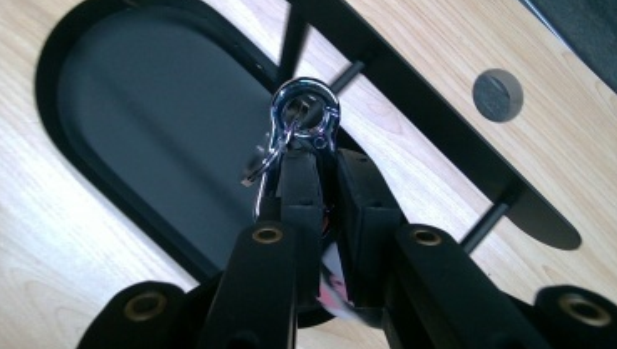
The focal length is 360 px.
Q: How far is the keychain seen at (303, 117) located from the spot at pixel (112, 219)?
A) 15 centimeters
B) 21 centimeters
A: B)
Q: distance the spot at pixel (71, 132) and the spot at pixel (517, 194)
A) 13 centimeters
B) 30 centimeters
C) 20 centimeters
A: B)
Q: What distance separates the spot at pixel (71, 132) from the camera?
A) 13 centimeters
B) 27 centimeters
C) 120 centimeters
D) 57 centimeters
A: B)
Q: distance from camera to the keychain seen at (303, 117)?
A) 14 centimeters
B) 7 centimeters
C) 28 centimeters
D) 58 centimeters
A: A)
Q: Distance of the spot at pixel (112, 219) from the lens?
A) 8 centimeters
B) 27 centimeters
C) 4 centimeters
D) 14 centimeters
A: B)
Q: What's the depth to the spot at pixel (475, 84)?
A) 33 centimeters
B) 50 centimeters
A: A)
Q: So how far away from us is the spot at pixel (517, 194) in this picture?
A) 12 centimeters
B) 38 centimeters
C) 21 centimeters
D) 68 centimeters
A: A)
